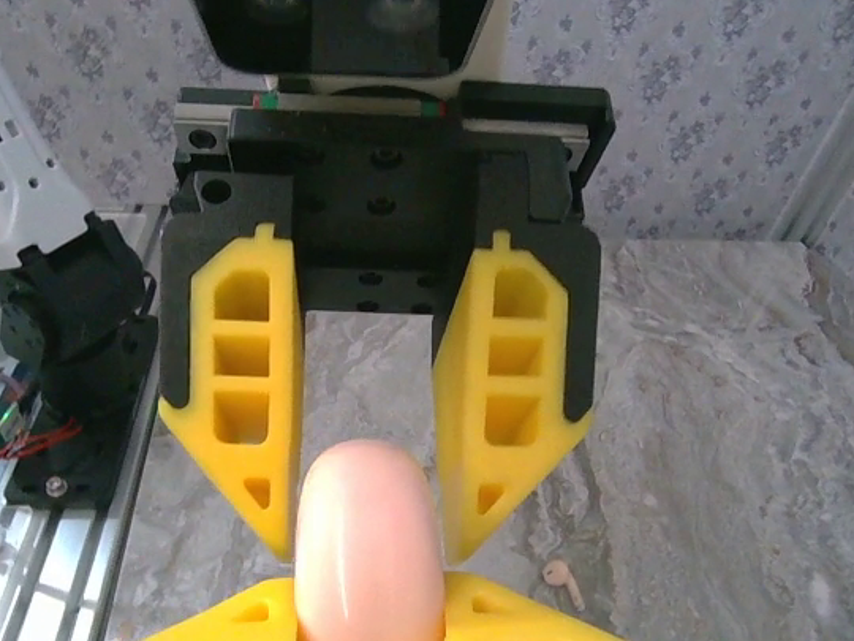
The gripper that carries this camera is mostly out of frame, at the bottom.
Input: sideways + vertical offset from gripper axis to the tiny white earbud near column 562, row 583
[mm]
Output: right 126 mm, then down 211 mm
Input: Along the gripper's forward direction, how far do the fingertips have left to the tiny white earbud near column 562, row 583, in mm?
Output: about 227 mm
